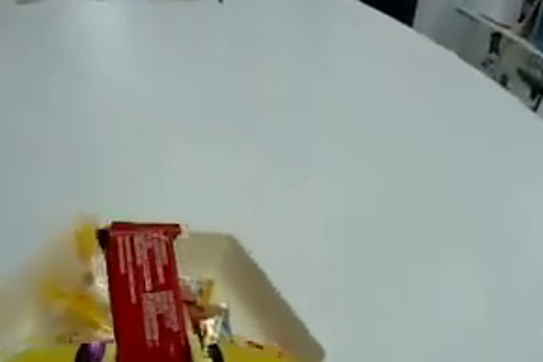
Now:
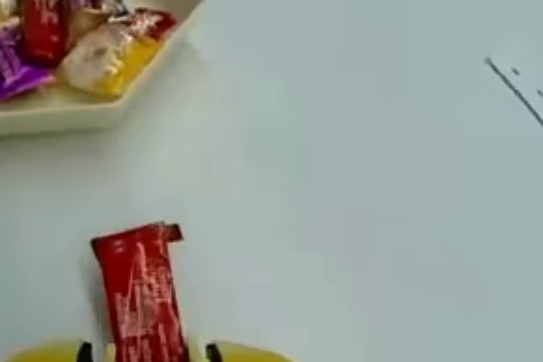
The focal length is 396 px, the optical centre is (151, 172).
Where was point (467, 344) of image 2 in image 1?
out of view
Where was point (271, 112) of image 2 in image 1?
out of view
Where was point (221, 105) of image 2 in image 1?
out of view
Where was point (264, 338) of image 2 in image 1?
out of view
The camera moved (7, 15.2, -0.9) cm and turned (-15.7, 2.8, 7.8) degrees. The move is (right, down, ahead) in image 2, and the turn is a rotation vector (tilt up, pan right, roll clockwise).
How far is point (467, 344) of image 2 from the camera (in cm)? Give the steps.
Same point in image 1: out of view, so can't triangulate
Depth by eye ≈ 13.5 cm
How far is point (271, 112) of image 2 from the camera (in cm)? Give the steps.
Same point in image 1: out of view, so can't triangulate
Depth by eye ≈ 22.5 cm
